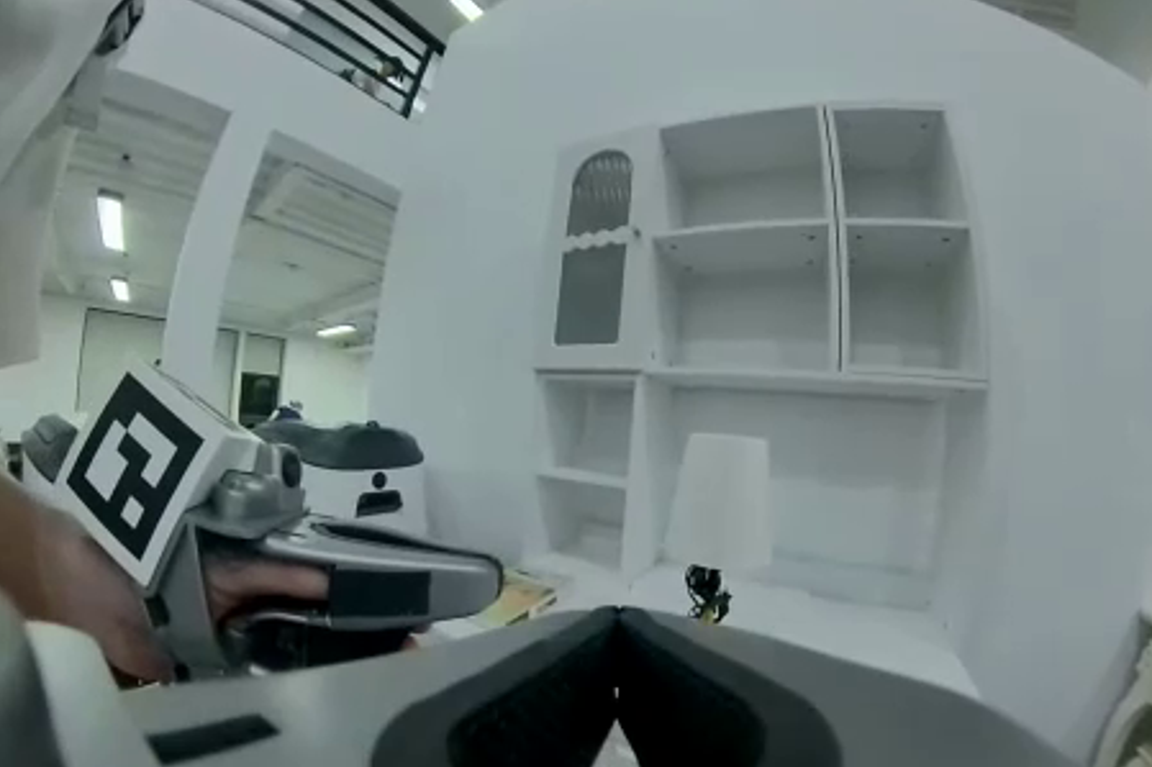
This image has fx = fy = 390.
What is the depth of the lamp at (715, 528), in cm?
54.2
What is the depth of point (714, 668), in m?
0.070
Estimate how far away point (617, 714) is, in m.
0.099
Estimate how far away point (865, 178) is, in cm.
85.9
